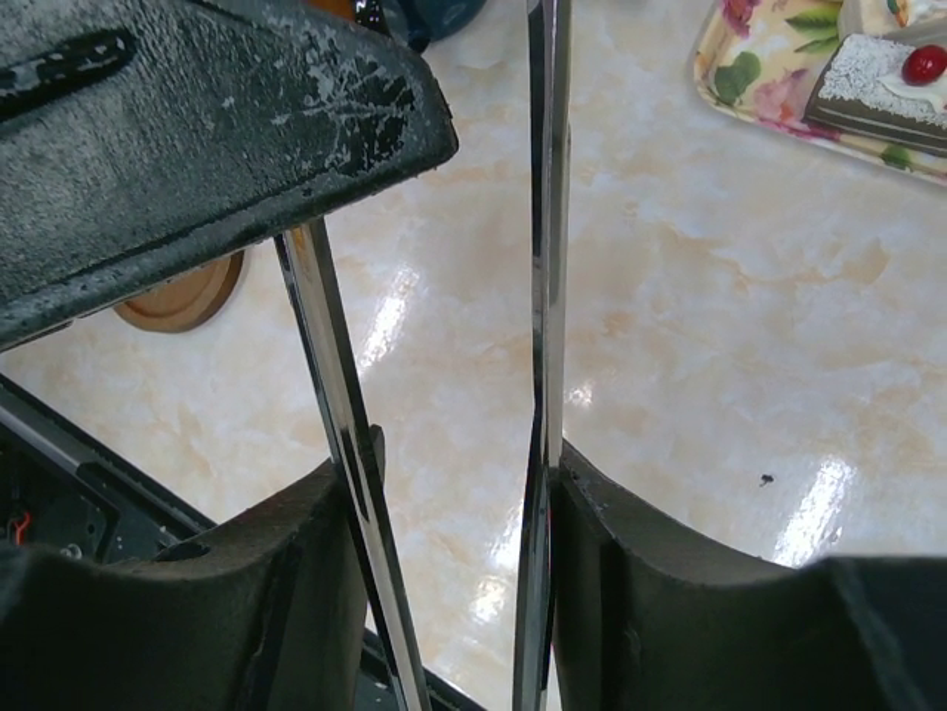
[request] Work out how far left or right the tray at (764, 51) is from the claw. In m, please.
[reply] The sideways correction needed to align the end effector with the tray at (764, 51) is 0.142 metres right.
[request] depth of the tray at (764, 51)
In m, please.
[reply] The estimated depth of the tray at (764, 51) from the camera is 0.271 metres.
